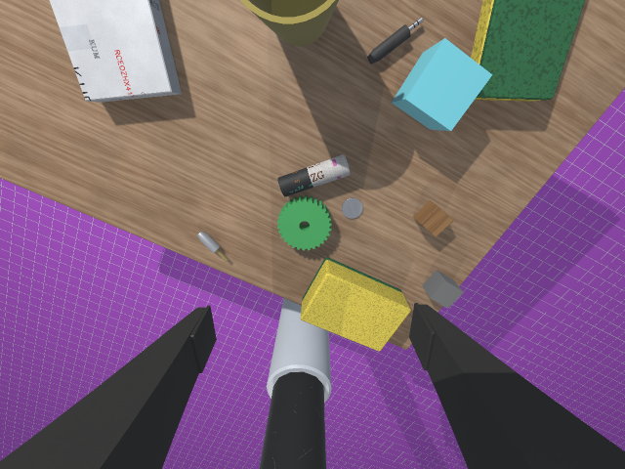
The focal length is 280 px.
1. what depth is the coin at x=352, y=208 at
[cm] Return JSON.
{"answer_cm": 30}
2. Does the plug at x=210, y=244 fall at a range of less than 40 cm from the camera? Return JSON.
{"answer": true}
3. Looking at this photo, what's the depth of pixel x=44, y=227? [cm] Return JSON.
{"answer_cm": 123}
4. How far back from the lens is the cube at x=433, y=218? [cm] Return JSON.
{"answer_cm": 28}
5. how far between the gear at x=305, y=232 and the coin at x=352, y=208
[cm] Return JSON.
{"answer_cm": 6}
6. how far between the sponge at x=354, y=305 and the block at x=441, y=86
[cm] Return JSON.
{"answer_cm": 22}
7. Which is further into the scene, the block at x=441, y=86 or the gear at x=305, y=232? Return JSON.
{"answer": "gear"}
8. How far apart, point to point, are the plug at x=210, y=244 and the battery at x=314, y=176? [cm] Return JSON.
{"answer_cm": 14}
